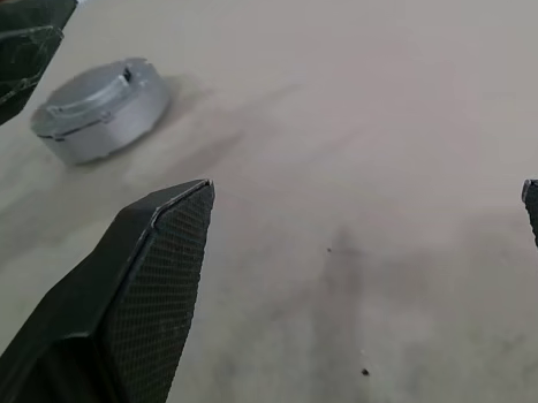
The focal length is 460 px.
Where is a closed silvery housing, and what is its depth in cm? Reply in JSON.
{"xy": [101, 109], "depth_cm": 26.3}
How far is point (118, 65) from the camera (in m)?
0.293
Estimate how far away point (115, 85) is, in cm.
27.1
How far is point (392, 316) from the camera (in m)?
0.150
